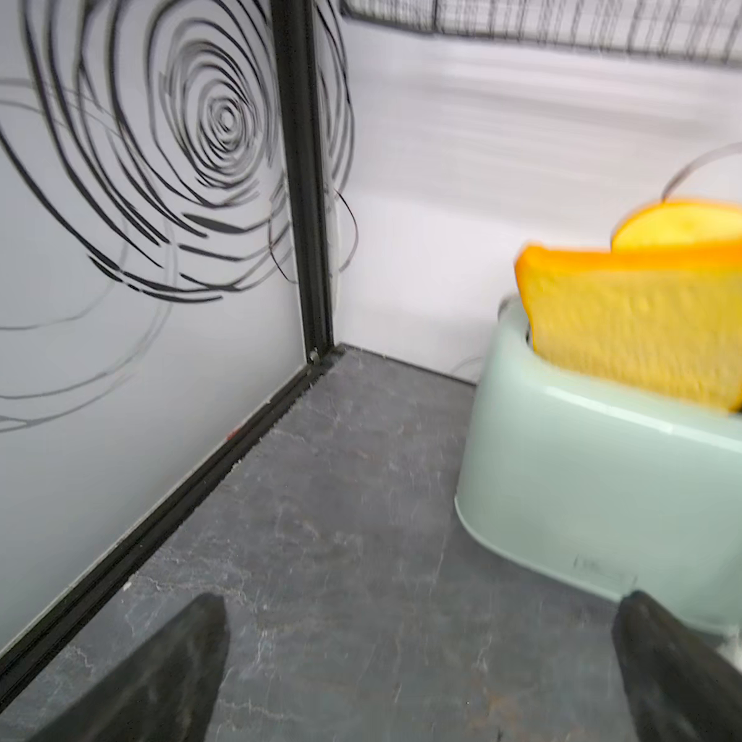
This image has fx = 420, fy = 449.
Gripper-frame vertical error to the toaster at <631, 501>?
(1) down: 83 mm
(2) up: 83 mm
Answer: (1)
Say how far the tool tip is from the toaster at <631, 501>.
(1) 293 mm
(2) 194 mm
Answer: (2)
